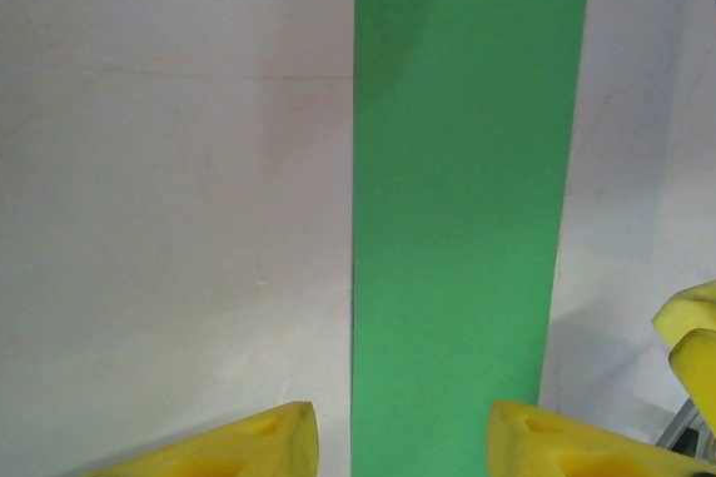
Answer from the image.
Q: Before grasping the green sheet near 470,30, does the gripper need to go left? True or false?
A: false
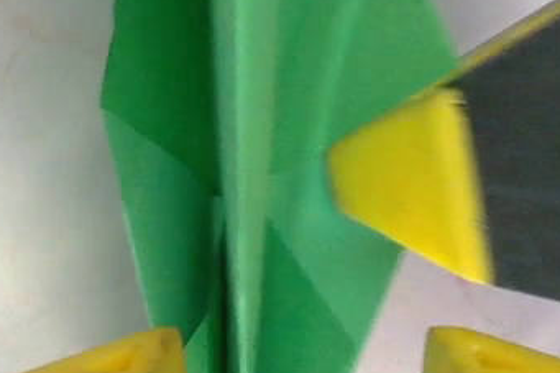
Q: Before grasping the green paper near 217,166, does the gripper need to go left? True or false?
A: true
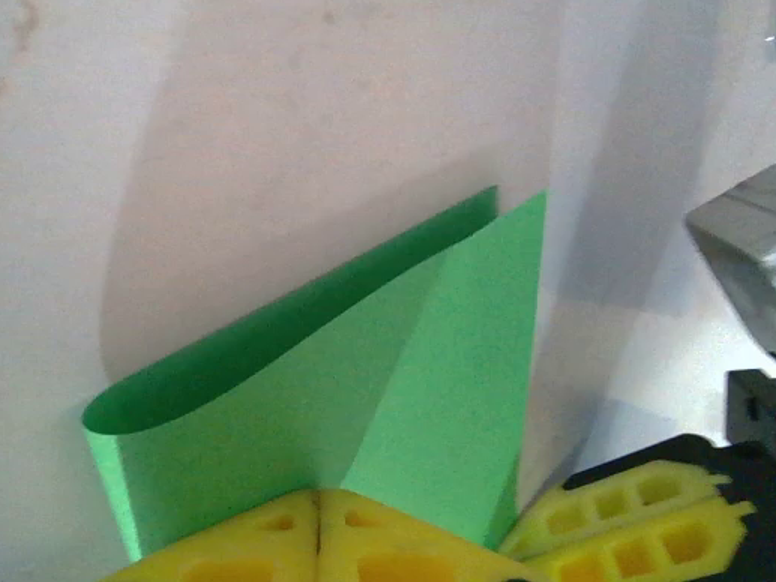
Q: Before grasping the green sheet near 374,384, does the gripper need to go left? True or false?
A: false
